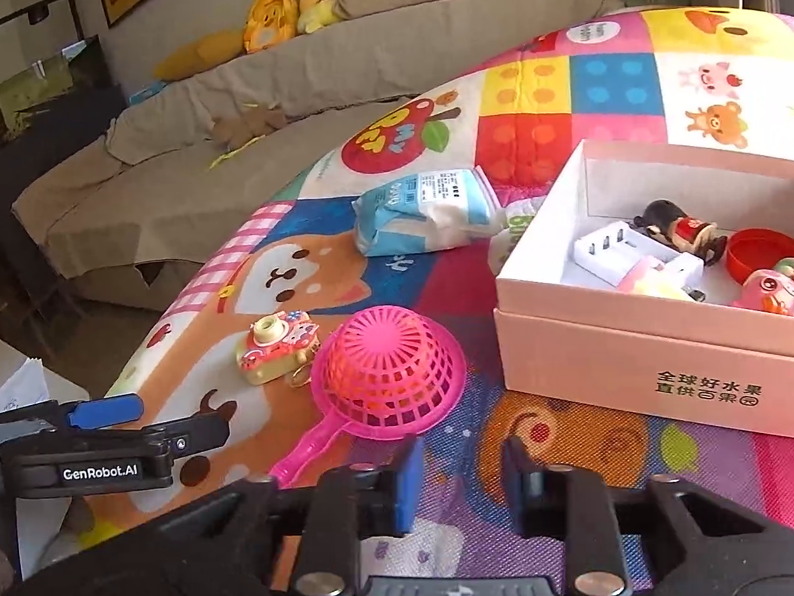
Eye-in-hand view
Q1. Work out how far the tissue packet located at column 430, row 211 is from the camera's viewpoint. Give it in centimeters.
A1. Close to 34.2 centimeters.

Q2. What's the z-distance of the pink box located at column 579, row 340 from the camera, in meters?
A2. It's roughly 0.200 meters from the lens.

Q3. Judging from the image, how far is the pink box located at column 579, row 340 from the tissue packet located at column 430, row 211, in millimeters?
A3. That's roughly 185 millimeters.

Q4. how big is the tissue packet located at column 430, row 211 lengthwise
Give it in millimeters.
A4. I'd guess 114 millimeters.

